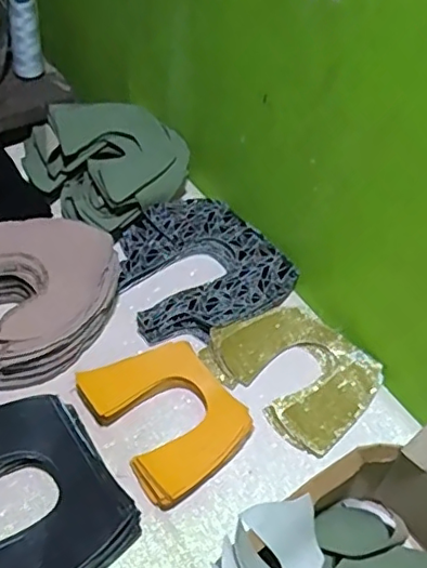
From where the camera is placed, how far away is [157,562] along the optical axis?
0.513m

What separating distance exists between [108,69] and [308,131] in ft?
1.413

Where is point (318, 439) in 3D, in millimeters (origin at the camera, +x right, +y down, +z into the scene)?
(102, 155, 616)

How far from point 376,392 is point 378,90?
28.2 centimetres

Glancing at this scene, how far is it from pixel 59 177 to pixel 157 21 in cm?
21.5

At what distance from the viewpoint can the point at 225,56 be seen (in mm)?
718

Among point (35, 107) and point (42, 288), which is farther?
point (35, 107)

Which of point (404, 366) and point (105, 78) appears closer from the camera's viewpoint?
point (404, 366)

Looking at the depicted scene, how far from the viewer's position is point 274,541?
447 millimetres

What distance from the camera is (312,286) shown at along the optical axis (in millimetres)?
736

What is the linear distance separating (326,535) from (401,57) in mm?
390

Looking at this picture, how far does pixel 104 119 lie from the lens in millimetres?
805

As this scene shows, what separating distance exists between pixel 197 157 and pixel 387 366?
37.0 cm

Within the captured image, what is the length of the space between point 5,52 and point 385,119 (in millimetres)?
600

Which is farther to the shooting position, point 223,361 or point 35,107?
point 35,107

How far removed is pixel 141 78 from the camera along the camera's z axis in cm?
89.1

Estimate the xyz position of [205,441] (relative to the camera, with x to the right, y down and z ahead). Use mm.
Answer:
(-7, 150, 576)

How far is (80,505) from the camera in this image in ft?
1.648

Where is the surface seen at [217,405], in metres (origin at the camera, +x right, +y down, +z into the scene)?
(0.003, 0.120, 0.606)

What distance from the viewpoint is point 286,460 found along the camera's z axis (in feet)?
1.961

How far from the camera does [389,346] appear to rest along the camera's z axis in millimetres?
669
